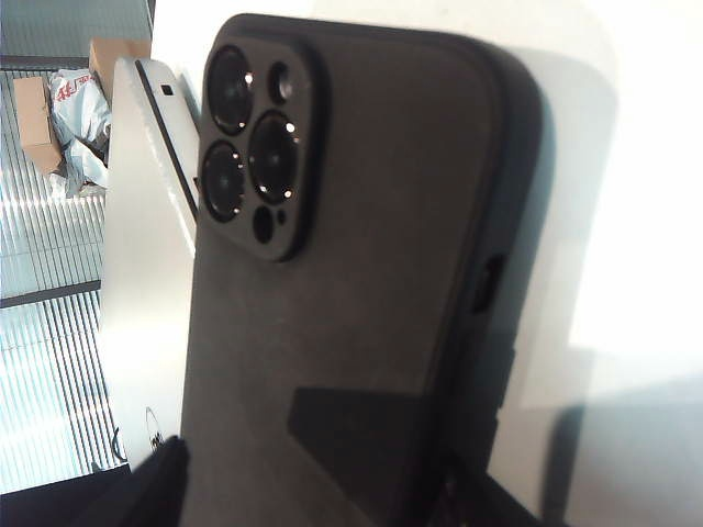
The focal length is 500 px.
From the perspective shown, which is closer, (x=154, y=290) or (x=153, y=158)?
(x=153, y=158)

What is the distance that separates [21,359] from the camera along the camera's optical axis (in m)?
1.927

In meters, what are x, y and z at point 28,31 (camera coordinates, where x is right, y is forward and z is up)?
(-1.337, 2.017, 0.935)

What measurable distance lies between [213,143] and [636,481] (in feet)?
0.314

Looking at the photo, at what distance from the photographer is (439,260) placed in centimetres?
7.0

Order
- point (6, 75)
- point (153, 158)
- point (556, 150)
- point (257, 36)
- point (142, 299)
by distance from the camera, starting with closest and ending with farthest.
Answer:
1. point (556, 150)
2. point (257, 36)
3. point (153, 158)
4. point (142, 299)
5. point (6, 75)

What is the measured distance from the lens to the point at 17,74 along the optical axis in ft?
6.535

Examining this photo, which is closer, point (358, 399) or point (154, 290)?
point (358, 399)

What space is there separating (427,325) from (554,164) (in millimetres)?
29

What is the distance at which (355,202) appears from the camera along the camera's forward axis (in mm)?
81

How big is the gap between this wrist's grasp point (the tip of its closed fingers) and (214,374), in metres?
0.044

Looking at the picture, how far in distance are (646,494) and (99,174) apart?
1558 millimetres

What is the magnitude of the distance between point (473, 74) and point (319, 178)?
0.033 m

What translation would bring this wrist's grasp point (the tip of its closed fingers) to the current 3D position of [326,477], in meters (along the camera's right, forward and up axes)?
(0.003, 0.001, -0.005)

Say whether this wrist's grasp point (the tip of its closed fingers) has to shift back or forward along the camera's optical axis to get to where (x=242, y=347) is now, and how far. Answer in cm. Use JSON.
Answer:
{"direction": "forward", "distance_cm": 1.9}

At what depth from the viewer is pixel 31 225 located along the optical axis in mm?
1978

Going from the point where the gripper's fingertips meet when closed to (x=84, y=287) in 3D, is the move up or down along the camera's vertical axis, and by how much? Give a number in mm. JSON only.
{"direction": "down", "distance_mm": 66}

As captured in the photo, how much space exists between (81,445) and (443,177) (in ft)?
7.769

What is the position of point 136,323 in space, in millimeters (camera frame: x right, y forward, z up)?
(-110, 248, -30)

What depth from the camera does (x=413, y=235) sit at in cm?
7.3

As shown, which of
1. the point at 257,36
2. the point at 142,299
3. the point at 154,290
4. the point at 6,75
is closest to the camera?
the point at 257,36

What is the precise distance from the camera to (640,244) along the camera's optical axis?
0.062 metres

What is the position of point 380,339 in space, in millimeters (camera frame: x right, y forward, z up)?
(4, 81, -13)

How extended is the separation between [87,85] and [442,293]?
1.563m

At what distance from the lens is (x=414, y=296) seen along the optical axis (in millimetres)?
74

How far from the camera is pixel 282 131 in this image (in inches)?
3.49

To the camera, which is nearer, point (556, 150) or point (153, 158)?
point (556, 150)
